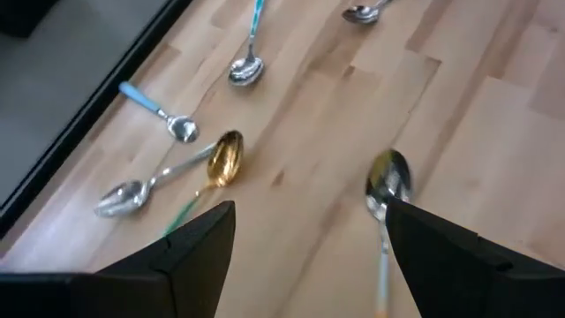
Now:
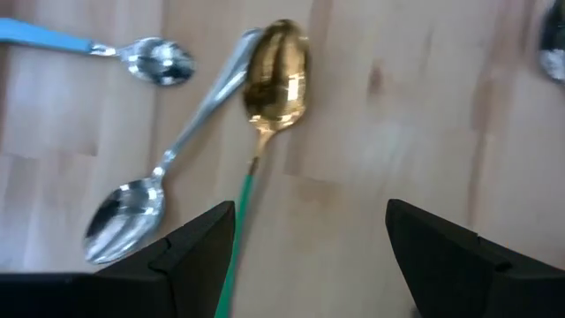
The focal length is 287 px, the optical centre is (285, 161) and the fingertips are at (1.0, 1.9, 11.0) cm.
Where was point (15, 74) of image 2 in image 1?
[121, 110]
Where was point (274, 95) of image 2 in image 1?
[218, 167]
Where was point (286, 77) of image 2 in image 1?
[226, 161]
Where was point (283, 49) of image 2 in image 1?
[227, 147]
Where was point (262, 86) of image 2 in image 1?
[212, 160]
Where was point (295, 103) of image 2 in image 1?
[225, 175]
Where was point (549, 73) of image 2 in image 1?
[372, 212]
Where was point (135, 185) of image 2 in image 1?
[137, 182]
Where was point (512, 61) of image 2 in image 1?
[357, 196]
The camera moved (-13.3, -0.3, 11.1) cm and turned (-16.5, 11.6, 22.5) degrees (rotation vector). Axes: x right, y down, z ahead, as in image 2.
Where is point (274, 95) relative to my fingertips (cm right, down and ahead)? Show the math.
In image 1: (218, 167)
Lens distortion: small
With the camera's turn undone = (218, 167) rotated by (16.5, -11.6, -22.5) degrees = (143, 122)
Shift in x = 143 - 274 = -131 px
Pixels from centre = 143 - 285 = -142 px
Depth = (focal length * move right - pixels from centre * move ahead) / shift = (287 * (-13.3) - (-142) * 11.1) / (-131) = (-3817.1 - (-1576.2)) / (-131) = -2240.9 / (-131) = 17.1 cm
Right of the camera = (x - centre x) * depth / focal length = (274 - 285) * 17.1 / 287 = -0.7 cm
Down from the camera = (y - centre y) * depth / focal length = (95 - 161) * 17.1 / 287 = -3.9 cm
From the fingertips = (right, down, depth) - fingertips = (-0.7, -3.9, 17.1) - (1.0, 1.9, 11.0) = (-1.7, -5.8, 6.1) cm
If I closed now, would that point be between the fingertips? no
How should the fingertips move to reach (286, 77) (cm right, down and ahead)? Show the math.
In image 1: (226, 161)
Lens distortion: small
With the camera's turn undone = (226, 161) rotated by (16.5, -11.6, -22.5) degrees = (148, 113)
Shift in x = 148 - 286 = -138 px
Pixels from centre = 148 - 285 = -137 px
Depth = (focal length * move right - pixels from centre * move ahead) / shift = (287 * (-13.3) - (-137) * 11.1) / (-138) = (-3817.1 - (-1520.7)) / (-138) = -2296.4 / (-138) = 16.6 cm
Right of the camera = (x - centre x) * depth / focal length = (286 - 285) * 16.6 / 287 = 0.1 cm
Down from the camera = (y - centre y) * depth / focal length = (77 - 161) * 16.6 / 287 = -4.9 cm
From the fingertips = (right, down, depth) - fingertips = (0.1, -4.9, 16.6) - (1.0, 1.9, 11.0) = (-0.9, -6.8, 5.6) cm
If I closed now, would that point be between the fingertips? no
